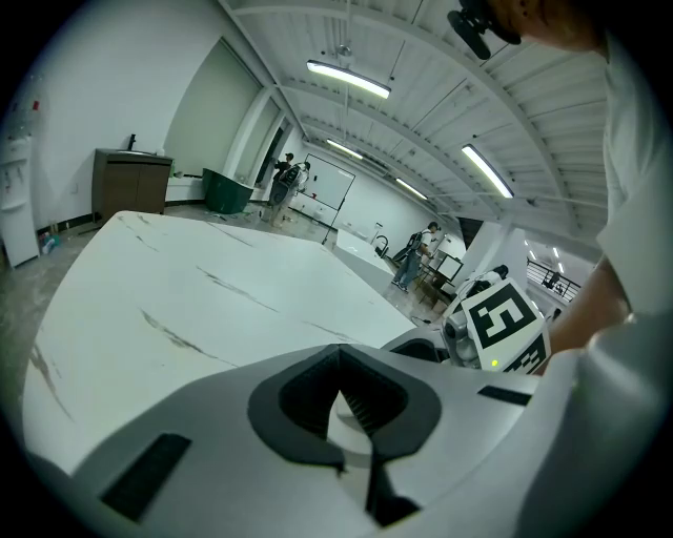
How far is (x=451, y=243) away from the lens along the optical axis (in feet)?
15.302

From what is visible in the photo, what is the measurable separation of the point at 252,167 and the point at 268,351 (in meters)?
4.851

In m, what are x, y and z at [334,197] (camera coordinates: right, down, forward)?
(-0.055, -1.696, 3.598)

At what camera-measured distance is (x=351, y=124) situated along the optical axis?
3.132 m

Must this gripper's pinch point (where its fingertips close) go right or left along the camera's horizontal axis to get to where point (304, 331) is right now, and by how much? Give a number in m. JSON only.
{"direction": "left", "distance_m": 0.062}

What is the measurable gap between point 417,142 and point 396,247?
9.979 feet

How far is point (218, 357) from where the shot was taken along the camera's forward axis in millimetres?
144

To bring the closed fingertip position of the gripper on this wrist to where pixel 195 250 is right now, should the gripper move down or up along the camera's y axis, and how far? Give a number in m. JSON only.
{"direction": "up", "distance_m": 0.089}

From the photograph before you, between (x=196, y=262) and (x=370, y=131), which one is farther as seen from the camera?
(x=370, y=131)

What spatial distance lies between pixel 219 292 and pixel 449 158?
13.581ft

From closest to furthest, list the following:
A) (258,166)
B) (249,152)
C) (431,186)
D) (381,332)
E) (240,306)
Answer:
(240,306) < (381,332) < (249,152) < (258,166) < (431,186)

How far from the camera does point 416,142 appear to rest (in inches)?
96.86

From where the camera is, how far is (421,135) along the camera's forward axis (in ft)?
7.688

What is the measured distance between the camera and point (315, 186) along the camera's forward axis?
11.514 ft

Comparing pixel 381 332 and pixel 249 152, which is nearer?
pixel 381 332

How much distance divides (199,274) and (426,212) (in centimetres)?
543.8

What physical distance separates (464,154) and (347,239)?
279.5 cm

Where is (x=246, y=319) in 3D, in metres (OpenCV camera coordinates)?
(-0.134, 0.077, 0.210)

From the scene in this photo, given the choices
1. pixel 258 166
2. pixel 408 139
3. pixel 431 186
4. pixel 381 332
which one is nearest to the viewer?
pixel 381 332

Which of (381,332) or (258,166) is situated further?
(258,166)

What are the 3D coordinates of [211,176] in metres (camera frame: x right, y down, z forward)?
(-1.995, -1.467, 1.924)

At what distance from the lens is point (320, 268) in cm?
49.0

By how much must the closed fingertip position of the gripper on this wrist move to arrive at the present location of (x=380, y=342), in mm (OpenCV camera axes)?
(83, 105, 203)

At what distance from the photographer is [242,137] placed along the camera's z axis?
94.56 inches

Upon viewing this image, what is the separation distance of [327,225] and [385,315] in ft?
14.028

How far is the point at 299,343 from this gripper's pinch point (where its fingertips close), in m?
0.144

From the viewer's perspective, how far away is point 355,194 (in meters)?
4.353
